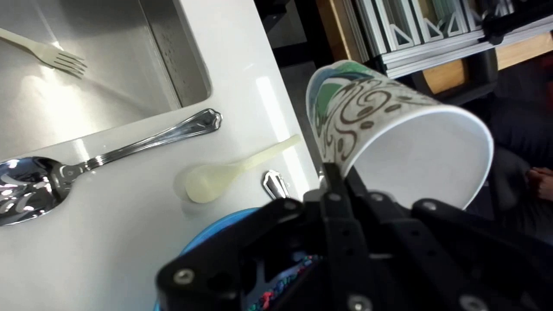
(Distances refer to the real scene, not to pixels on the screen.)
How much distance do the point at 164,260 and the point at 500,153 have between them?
3.794 feet

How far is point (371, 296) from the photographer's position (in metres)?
0.071

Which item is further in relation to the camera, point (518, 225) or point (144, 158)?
point (518, 225)

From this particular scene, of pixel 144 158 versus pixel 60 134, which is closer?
pixel 144 158

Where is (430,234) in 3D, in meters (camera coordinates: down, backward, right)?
(0.024, -0.097, 0.046)

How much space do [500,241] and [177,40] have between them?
0.386 metres

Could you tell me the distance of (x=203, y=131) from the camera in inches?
12.79

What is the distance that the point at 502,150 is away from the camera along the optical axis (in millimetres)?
1075

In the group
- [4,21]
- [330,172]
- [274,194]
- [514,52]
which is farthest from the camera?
[514,52]

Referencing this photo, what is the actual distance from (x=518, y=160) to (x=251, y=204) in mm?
1099

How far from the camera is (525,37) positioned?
2.282 ft

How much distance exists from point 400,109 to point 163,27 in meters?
0.380

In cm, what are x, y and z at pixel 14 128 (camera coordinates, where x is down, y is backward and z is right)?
(-3.6, -40.0, -33.4)

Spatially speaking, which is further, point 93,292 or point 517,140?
point 517,140

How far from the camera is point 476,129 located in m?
0.163

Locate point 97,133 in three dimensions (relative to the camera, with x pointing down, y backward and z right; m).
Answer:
(-0.021, -0.285, -0.164)

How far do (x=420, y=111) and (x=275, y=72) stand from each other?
26.4 centimetres

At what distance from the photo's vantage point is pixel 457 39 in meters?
0.540

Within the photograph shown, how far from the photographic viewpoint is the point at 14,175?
24.1 cm

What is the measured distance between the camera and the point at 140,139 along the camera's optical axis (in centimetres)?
29.9

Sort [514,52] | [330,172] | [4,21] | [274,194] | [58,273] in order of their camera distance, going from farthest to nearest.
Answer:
[514,52] > [4,21] > [274,194] > [58,273] > [330,172]

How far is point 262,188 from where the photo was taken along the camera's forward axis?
355 mm

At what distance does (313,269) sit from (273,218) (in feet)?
0.085
